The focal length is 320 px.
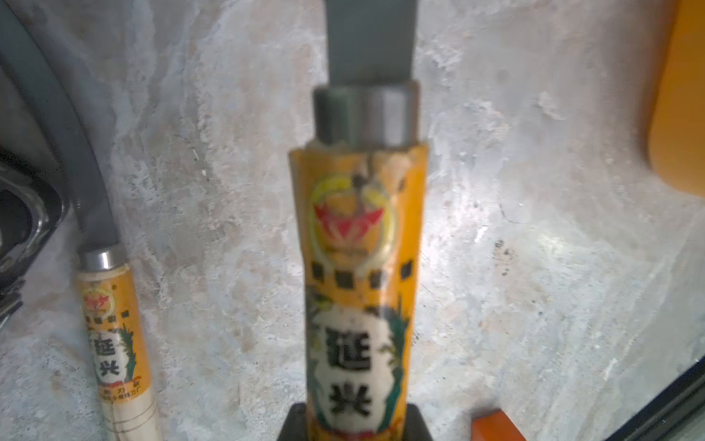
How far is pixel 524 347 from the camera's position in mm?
253

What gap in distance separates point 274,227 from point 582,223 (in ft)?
0.700

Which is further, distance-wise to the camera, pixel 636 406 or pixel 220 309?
pixel 636 406

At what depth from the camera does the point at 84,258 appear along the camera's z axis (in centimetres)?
13.8

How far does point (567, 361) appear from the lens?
0.892ft

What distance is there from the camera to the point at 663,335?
0.295 meters

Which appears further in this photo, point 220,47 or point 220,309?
point 220,309

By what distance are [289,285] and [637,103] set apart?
246mm

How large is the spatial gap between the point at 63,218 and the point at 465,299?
23.1cm

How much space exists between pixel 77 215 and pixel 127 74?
62mm

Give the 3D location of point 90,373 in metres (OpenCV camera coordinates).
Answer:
(-0.144, 0.079, 0.172)

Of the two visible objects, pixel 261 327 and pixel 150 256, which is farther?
pixel 261 327

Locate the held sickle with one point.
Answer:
(358, 262)

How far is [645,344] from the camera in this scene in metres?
0.292

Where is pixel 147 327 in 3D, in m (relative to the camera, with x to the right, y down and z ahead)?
(-0.112, 0.055, 0.171)

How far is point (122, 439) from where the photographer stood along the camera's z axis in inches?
6.39

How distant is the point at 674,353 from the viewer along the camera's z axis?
30.8 cm

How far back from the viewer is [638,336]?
11.26 inches
